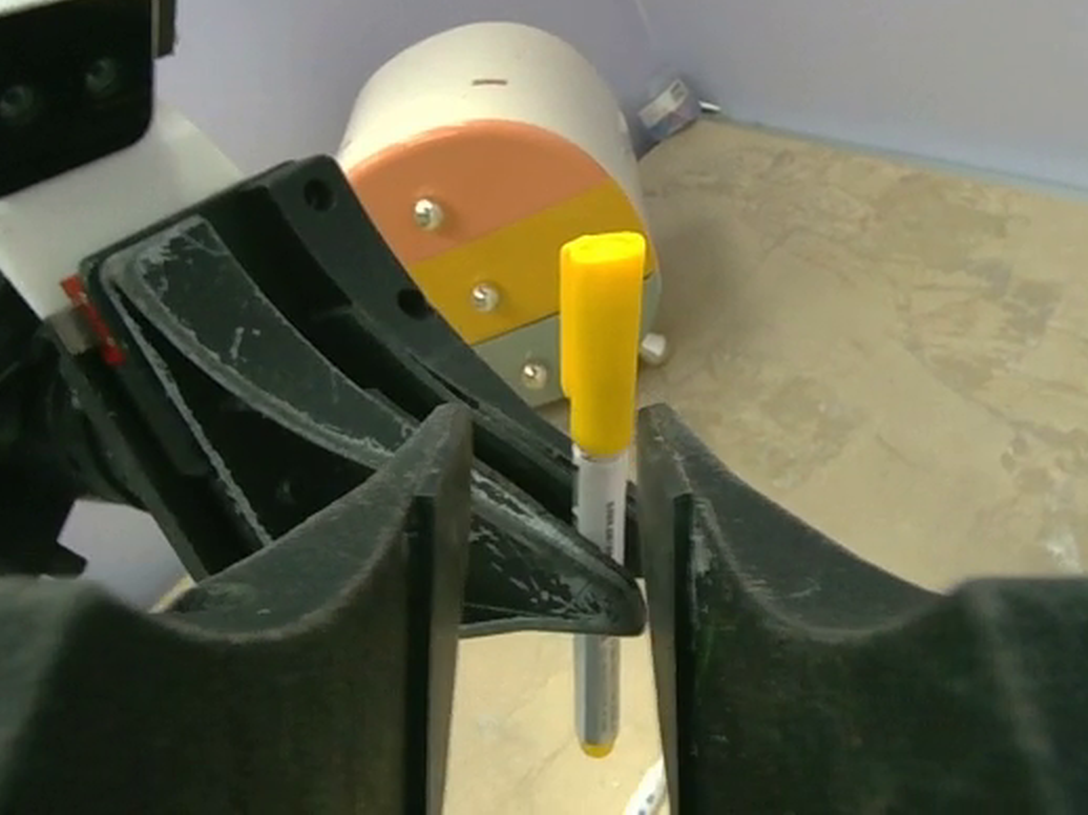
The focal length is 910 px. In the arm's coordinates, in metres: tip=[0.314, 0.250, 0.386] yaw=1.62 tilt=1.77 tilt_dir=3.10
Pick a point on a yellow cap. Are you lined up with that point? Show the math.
Yellow cap: pixel (603, 257)
Spot straight below the gripper: (596, 483)
Gap right in the picture ~ 0.018 m
Gap up in the picture ~ 0.009 m
Picture right, in the arm's axes = (cos(yaw), sin(yaw)) = (cos(1.62), sin(1.62)) = (-0.049, 0.999)
Picture up, in the arm's axes = (-sin(yaw), cos(yaw)) = (-0.999, -0.049)
Move = gap right * picture right + gap up * picture up = 0.018 * (-0.049, 0.999) + 0.009 * (-0.999, -0.049) = (-0.010, 0.018) m
New position = tip + move = (0.314, 0.250) + (-0.010, 0.018) = (0.304, 0.268) m
Length of the move = sqrt((-0.010)**2 + 0.018**2) = 0.021 m
Lined up (within 0.02 m)? 0.021 >= 0.02, so no
